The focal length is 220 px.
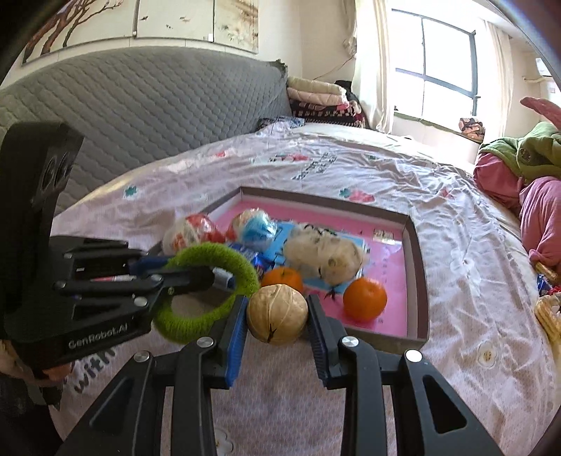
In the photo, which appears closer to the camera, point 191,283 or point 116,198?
point 191,283

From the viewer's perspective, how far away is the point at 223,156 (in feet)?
2.010

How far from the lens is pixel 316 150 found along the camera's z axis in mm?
665

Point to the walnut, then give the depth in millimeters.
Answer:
(276,313), 98 millimeters

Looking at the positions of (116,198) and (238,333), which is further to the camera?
(116,198)

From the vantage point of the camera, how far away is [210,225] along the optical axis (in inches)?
9.96

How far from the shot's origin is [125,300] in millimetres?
85

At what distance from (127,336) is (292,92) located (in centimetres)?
200.3

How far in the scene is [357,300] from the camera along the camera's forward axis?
6.67 inches

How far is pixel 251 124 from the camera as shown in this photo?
3.885 ft

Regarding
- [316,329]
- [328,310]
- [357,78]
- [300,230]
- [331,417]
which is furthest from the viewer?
[357,78]

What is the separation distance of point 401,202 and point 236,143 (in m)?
0.626

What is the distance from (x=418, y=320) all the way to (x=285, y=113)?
183.2 centimetres

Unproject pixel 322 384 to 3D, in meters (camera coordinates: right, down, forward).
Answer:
(0.033, 0.104, 0.135)

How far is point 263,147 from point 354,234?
55.0 centimetres

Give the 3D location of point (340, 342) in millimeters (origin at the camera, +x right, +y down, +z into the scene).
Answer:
(25, 39, 78)

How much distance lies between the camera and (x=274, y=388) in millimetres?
134

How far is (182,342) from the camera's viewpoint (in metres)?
0.109
